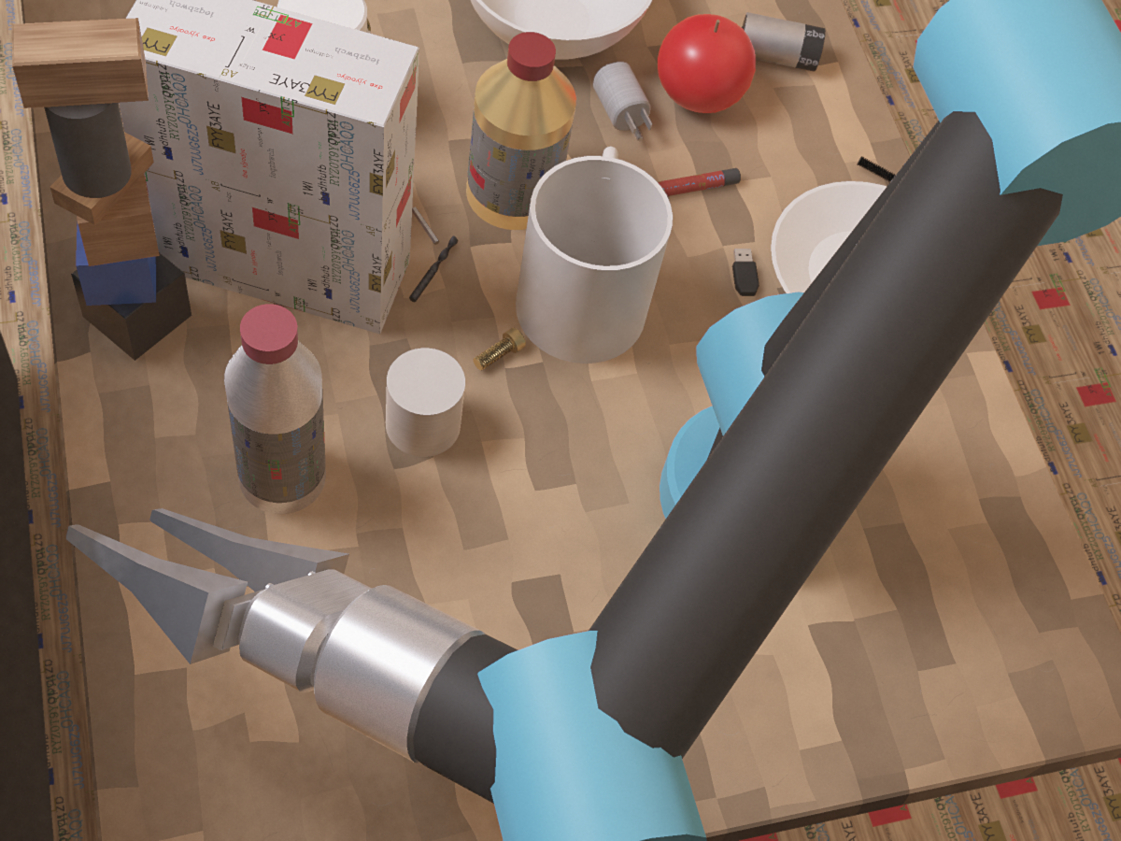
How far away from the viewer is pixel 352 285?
0.98 meters

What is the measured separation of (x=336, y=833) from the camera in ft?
2.79

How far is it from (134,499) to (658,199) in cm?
37.5

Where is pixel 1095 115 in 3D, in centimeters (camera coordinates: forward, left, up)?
(63.2, -22.0, 12.5)

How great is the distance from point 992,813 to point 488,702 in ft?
3.76

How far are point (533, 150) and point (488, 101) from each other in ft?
0.14

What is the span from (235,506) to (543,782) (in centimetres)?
37.0

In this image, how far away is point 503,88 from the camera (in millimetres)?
981

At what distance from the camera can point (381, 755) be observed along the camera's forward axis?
0.87 m

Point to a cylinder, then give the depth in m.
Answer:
(91,148), 0.832 m

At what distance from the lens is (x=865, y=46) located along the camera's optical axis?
2.22 meters

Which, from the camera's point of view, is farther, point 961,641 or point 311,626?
point 961,641

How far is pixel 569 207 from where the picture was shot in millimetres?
1014

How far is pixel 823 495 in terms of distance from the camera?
655 mm

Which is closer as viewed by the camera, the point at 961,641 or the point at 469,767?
the point at 469,767

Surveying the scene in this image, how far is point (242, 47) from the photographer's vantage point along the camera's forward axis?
0.86 metres

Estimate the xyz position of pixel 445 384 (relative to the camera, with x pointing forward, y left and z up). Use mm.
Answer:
(942, 71, 22)

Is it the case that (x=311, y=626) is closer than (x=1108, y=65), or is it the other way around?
(x=1108, y=65)

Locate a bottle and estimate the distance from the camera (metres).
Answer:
(276, 413), 0.842 metres
